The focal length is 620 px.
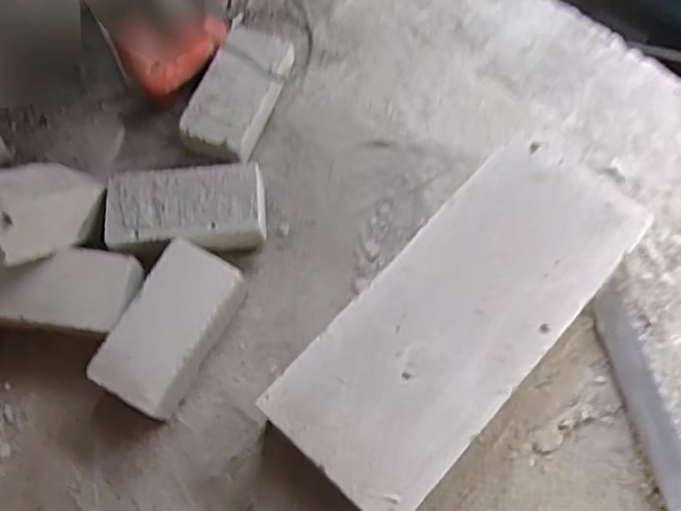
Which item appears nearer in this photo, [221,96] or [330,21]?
[221,96]

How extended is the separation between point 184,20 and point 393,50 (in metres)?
0.312

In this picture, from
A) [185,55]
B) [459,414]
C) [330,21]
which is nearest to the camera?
[459,414]

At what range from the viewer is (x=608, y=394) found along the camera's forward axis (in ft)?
2.530

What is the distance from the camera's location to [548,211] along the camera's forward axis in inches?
29.23

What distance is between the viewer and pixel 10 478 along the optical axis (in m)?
0.771

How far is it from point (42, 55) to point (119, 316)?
463 mm

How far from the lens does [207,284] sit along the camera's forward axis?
75.0cm

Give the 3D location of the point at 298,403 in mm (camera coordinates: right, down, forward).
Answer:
(-45, 159, 675)

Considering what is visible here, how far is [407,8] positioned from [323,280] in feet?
1.507

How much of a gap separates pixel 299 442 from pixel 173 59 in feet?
1.794

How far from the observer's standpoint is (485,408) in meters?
0.670

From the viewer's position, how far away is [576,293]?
2.327 ft

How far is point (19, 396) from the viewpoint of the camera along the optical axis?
80.2 centimetres

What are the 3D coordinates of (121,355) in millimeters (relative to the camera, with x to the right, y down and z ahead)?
(-259, 118, 739)

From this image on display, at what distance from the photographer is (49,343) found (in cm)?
78.0

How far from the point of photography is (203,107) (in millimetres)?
886

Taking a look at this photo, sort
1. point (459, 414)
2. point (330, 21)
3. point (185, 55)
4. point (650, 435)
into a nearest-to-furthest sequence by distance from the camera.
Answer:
1. point (459, 414)
2. point (650, 435)
3. point (185, 55)
4. point (330, 21)

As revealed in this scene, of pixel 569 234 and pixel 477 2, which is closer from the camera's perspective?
pixel 569 234

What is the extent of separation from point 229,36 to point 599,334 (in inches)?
25.90

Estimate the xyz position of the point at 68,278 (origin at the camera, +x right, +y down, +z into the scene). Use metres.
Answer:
(-0.346, 0.030, 0.795)

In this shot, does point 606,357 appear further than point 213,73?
No

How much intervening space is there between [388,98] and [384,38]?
105mm
